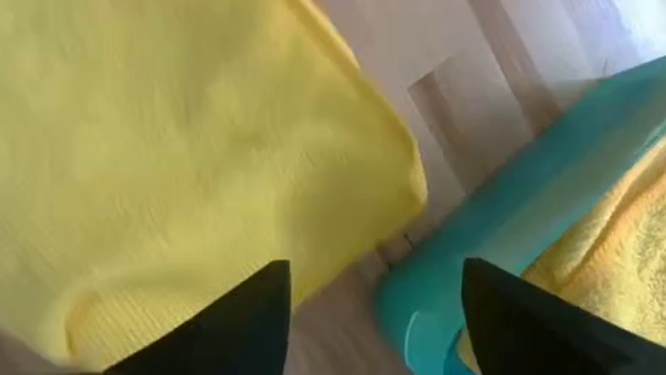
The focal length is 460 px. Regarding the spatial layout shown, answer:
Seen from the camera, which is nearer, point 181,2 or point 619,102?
point 181,2

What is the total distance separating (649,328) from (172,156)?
17.9 centimetres

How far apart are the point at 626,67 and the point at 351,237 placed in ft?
0.537

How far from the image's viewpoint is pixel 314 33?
0.570ft

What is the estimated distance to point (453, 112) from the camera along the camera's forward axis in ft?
0.637

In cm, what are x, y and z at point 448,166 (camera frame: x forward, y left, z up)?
(19.4, -4.9, 0.9)

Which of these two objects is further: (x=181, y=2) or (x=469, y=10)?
(x=469, y=10)

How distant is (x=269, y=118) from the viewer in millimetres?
169

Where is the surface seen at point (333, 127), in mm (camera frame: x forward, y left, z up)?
(177, 0, 23)

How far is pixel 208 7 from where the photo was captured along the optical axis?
161 millimetres

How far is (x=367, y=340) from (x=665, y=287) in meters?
0.111

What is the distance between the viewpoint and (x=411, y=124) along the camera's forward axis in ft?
0.617

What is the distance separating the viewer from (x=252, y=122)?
0.167 meters

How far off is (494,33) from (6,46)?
181 mm

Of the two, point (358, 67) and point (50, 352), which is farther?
point (358, 67)

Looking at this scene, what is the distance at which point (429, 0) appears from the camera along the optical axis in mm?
188

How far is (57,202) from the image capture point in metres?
0.148

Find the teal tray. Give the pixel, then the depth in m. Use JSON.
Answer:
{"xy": [543, 199], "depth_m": 0.152}
